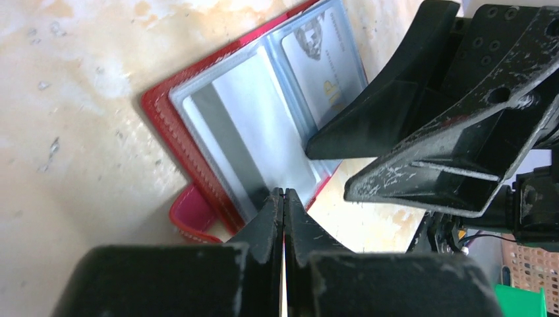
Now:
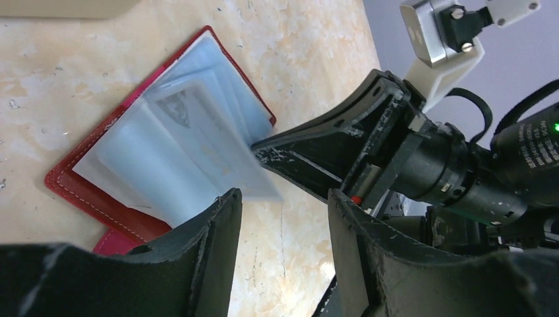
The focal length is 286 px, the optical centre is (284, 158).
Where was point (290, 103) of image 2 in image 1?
[374, 45]
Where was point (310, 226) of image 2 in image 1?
hidden
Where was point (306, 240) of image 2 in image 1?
[384, 210]
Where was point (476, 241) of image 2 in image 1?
out of view
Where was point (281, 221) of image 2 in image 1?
hidden
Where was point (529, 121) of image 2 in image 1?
out of view
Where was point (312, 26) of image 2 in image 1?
out of view
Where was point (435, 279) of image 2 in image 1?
on the gripper
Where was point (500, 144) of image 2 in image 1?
out of view
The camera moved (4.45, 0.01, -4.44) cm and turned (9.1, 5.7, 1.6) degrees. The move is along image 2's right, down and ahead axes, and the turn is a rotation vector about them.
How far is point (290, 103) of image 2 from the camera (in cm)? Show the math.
Same point in image 1: (374, 45)
Lens distortion: small
With the camera's turn undone = (374, 45) rotated by (-9.1, -5.7, -1.6) degrees = (338, 95)
Disparity in x = 338 − 290 = 48 px
Pixels from centre = 338 − 284 = 54 px
Depth = (focal length × move right − pixels from centre × move ahead) / disparity = (286 × 4.45 − 54 × (-4.44)) / 48 = (1272.7 − (-239.76)) / 48 = 1512.46 / 48 = 31.5 cm
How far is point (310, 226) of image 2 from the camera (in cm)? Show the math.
Same point in image 1: hidden, so can't triangulate
Estimated depth ≈ 31.3 cm
